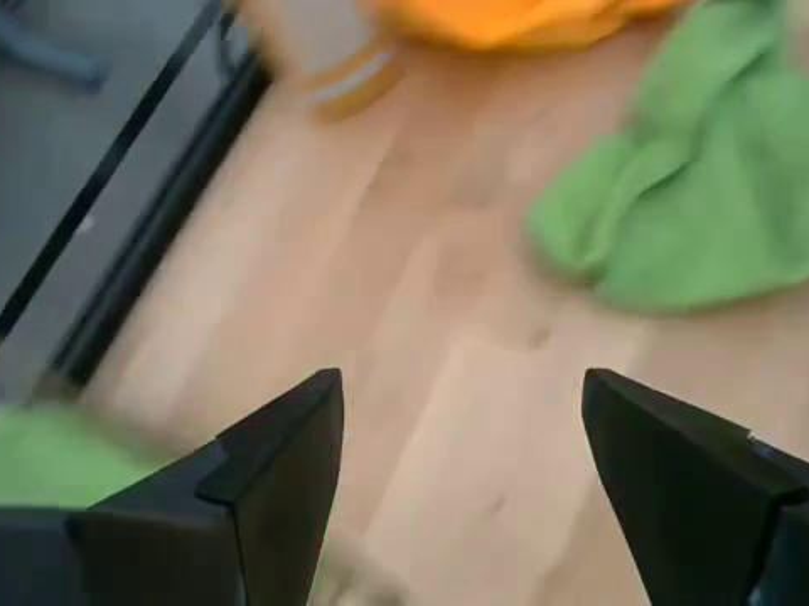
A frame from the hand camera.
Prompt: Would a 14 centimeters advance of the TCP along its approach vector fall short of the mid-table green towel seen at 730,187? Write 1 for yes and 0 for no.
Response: 1

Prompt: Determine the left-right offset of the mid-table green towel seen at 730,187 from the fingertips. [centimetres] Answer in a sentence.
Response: Laterally, the mid-table green towel seen at 730,187 lies away from the gripper tips by 14.6 centimeters right.

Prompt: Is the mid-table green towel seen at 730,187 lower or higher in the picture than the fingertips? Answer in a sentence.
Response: In the picture, the mid-table green towel seen at 730,187 appears higher than the fingertips.

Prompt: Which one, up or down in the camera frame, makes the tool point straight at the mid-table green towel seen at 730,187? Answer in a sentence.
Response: For pointing at the mid-table green towel seen at 730,187, the required shift in the wrist image is up.

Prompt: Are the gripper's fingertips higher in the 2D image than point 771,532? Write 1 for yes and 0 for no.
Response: 1.

